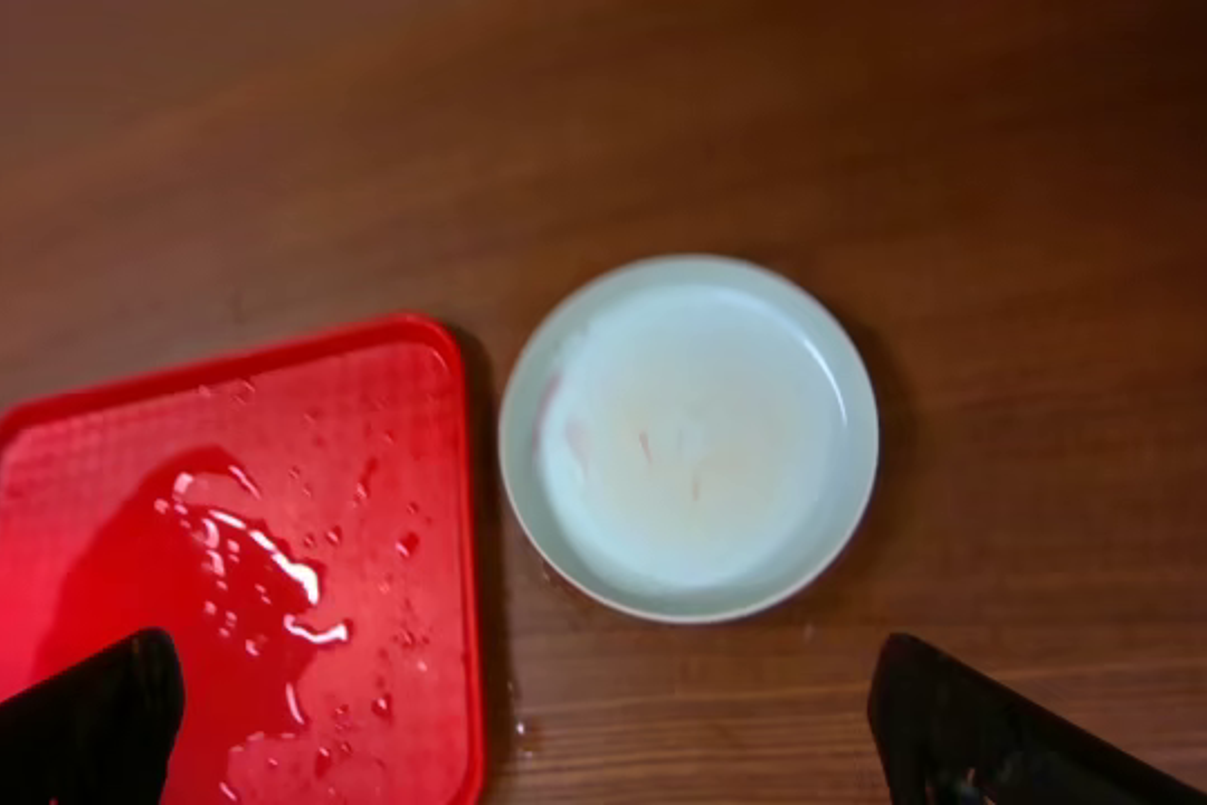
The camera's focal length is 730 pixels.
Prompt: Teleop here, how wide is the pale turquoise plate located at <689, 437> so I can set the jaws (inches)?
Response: 7.3 in

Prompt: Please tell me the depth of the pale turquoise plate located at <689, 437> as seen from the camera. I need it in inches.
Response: 14.9 in

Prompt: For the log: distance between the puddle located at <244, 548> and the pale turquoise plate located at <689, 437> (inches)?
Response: 11.0 in

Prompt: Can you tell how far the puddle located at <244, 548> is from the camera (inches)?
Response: 17.7 in

